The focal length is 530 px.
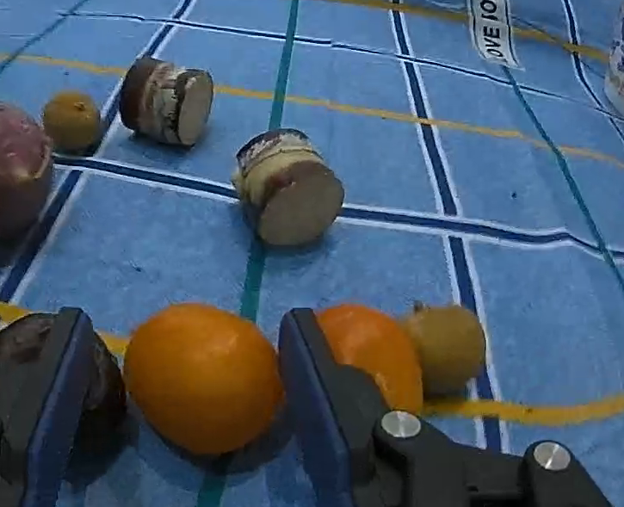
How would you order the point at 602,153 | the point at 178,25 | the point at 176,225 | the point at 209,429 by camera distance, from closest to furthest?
the point at 209,429 → the point at 176,225 → the point at 602,153 → the point at 178,25

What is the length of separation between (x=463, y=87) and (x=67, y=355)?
28.0 cm

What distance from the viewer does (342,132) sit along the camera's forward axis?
0.244m

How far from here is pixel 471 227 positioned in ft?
0.681

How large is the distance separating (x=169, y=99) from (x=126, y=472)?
0.468ft

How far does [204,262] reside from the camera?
17.5cm

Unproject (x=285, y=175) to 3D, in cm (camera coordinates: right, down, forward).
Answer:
(-0.8, -2.5, 17.0)

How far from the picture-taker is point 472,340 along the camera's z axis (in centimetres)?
14.5

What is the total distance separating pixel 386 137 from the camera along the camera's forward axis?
0.806ft

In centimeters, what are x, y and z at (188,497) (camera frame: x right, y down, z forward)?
(-2.7, 6.1, 11.8)

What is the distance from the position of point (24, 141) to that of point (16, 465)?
0.390ft

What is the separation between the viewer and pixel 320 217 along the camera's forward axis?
184 mm

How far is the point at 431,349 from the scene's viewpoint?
14.0 cm

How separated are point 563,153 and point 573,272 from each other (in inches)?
3.75

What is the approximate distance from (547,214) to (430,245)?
0.220 ft

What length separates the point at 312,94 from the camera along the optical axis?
26.5 cm

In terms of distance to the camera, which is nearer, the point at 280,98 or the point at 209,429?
the point at 209,429

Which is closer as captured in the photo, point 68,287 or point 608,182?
point 68,287

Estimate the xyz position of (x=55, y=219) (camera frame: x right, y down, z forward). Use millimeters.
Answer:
(-92, -11, 175)

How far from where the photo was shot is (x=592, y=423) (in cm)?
14.8

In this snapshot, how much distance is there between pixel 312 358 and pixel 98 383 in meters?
0.054

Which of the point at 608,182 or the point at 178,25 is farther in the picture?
the point at 178,25

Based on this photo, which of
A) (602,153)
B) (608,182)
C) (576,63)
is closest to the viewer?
(608,182)
